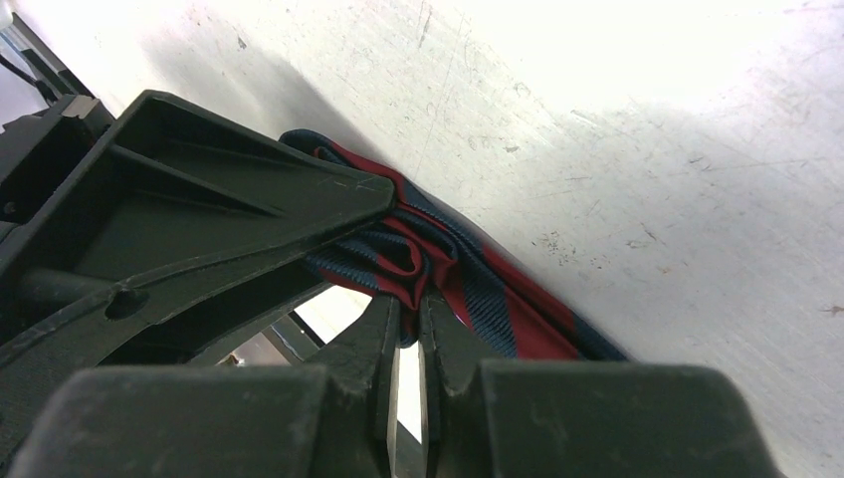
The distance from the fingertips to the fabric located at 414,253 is 1.6 cm.
